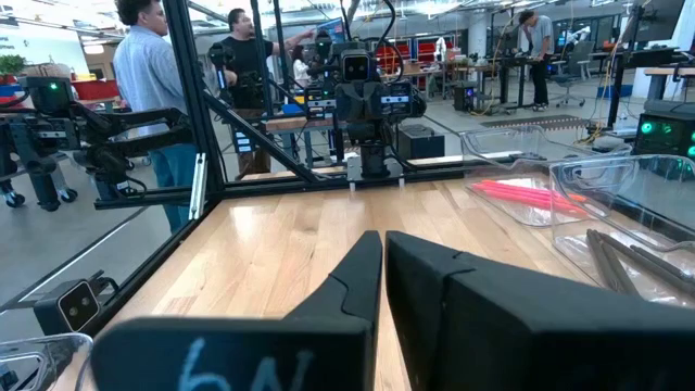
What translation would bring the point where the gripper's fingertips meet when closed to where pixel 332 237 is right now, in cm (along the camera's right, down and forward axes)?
(-3.7, 5.1, 45.6)

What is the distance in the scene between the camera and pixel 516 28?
4.172m

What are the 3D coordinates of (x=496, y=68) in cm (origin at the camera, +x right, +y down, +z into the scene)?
(182.9, -155.7, 431.7)

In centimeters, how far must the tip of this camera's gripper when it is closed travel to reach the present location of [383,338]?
26.6

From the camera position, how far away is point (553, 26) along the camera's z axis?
13.830 feet

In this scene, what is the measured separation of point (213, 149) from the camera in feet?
2.478

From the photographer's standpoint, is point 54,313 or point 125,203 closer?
point 54,313

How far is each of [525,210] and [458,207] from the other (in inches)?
4.26

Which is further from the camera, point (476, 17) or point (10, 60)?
point (476, 17)

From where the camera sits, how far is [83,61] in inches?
155.43

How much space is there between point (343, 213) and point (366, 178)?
0.146 m

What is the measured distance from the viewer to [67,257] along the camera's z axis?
2.398 m

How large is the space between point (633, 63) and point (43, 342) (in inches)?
128.65

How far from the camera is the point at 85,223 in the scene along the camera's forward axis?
2973 mm

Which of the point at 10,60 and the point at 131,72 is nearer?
the point at 131,72

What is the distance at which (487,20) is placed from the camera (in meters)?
4.290

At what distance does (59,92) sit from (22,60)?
4165 mm

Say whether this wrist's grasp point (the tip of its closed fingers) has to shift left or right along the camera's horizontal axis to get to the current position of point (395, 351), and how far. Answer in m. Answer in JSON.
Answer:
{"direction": "right", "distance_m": 0.033}

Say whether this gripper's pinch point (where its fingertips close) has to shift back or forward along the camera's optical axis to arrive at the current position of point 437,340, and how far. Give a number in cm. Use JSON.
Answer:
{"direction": "back", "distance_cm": 4.5}

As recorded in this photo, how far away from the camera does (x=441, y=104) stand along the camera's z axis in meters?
4.660

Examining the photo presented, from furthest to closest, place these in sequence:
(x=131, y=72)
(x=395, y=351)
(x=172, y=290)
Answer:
(x=131, y=72)
(x=172, y=290)
(x=395, y=351)

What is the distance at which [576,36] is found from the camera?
4.208 meters

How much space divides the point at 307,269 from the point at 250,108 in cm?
226.1

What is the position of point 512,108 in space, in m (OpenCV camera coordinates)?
(1.963, -1.043, 4.203)

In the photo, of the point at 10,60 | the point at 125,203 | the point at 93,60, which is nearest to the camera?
the point at 125,203

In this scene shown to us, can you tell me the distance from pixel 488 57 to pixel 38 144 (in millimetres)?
4647

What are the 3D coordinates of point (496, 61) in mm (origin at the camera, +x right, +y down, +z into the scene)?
(1819, -1642, 4290)
